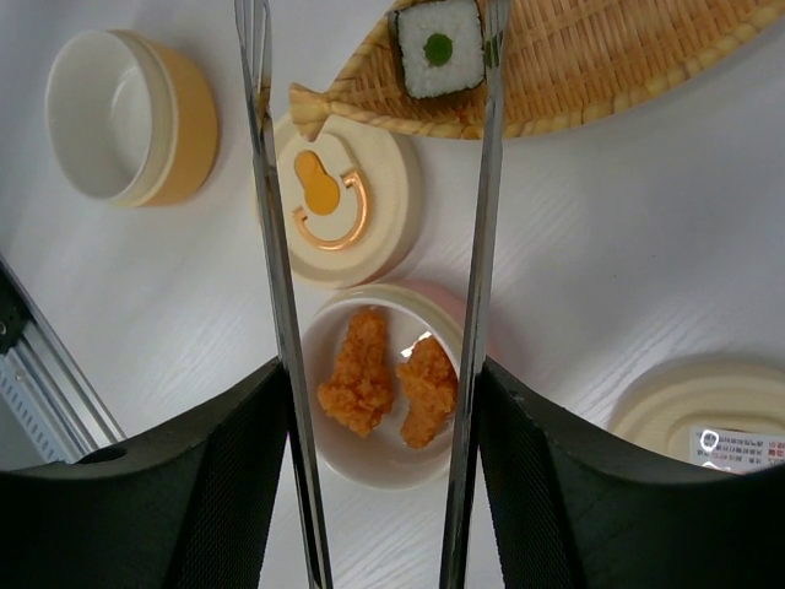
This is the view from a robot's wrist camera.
Looking at this image, is the pink lunch box bowl seen at 436,297 to the left of the gripper?
Answer: no
Toward the orange handle seen at 333,203: must the wicker leaf tray seen at 613,74 shift left or right in the frame?
Answer: left
The pink lunch box bowl seen at 436,297 is the goal: which vertical direction on screen gets the orange handle seen at 333,203 there?
Answer: down
which way does the wicker leaf tray seen at 613,74 move in the image to get to the pink lunch box bowl seen at 436,297, up or down?
Answer: down
